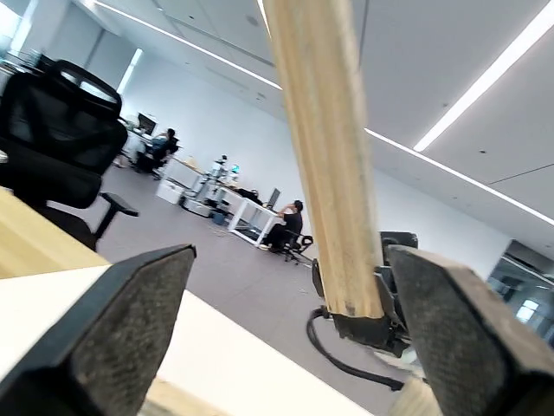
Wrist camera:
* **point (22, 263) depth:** 437mm.
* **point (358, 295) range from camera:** 174mm.
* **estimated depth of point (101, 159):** 1201mm.
